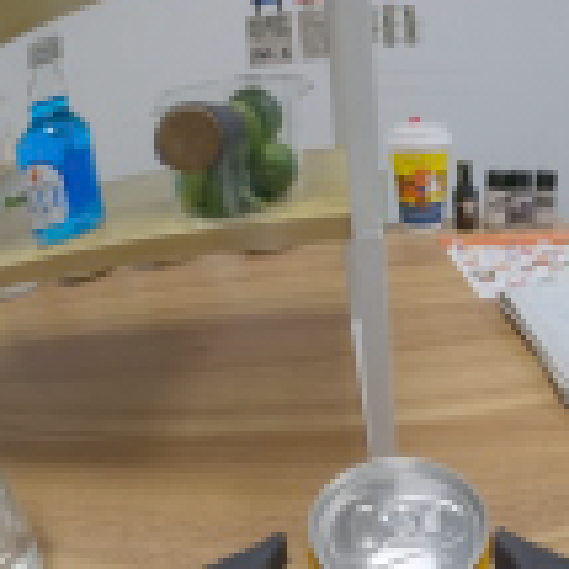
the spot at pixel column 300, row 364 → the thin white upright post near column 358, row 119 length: 24.8 cm
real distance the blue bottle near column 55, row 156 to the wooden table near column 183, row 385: 22.6 cm
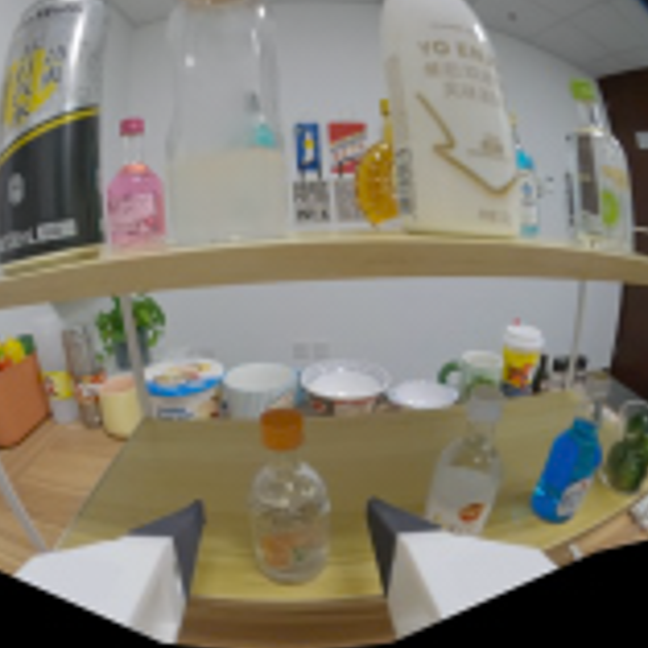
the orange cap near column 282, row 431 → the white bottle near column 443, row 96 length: 14.2 cm
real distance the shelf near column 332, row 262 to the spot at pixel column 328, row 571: 16.4 cm
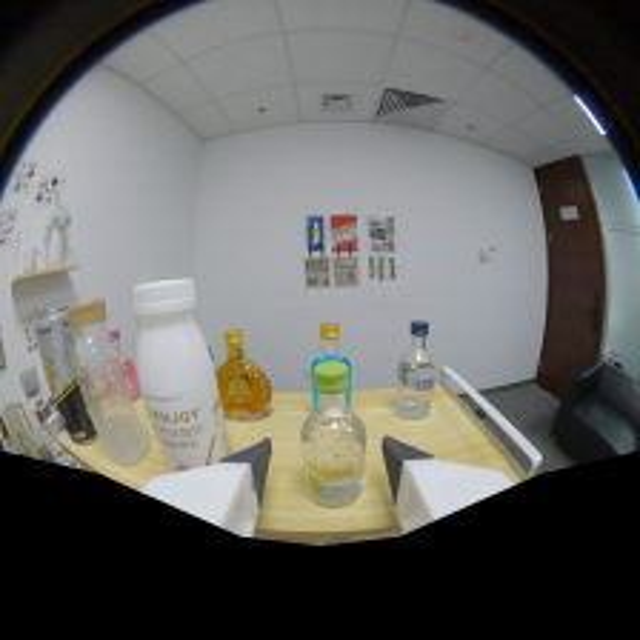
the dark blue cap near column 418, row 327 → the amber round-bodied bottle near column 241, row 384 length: 17.9 cm
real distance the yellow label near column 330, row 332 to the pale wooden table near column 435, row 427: 14.1 cm
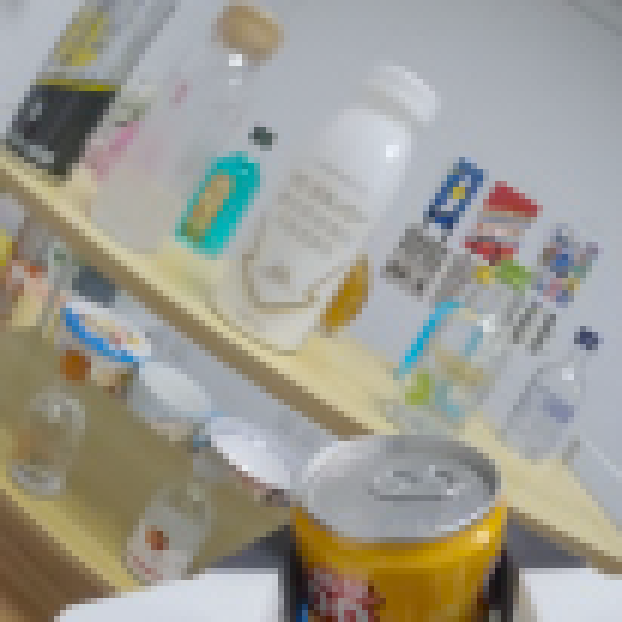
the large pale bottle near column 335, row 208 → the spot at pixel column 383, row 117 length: 5.1 cm
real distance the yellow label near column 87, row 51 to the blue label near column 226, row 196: 14.3 cm
